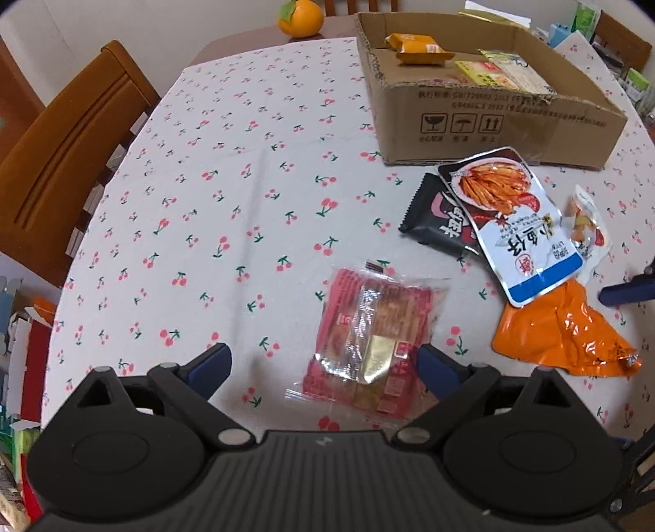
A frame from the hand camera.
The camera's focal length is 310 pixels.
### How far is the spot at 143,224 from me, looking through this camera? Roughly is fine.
246 millimetres

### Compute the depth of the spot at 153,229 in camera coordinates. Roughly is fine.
241 millimetres

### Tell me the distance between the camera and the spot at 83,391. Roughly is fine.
65 millimetres

